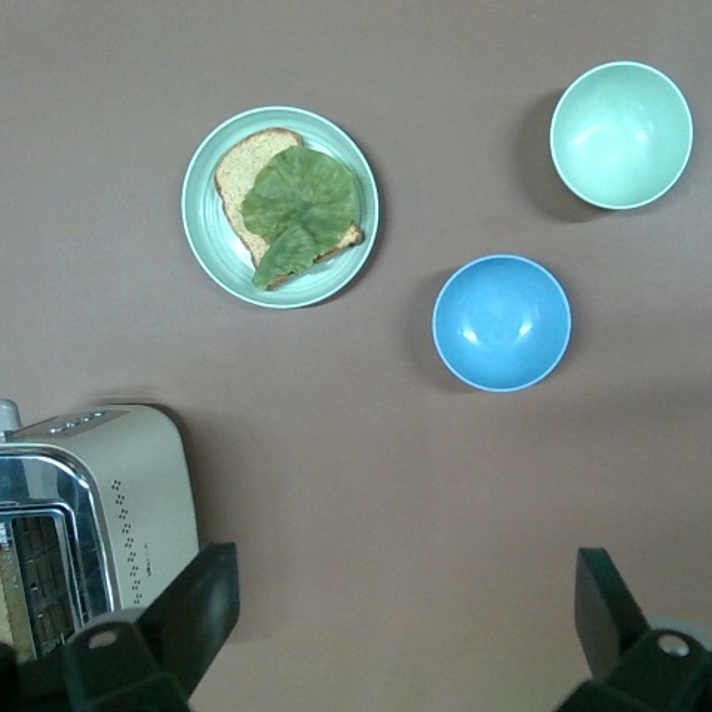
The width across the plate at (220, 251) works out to 20 cm.
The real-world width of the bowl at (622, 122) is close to 13 cm.
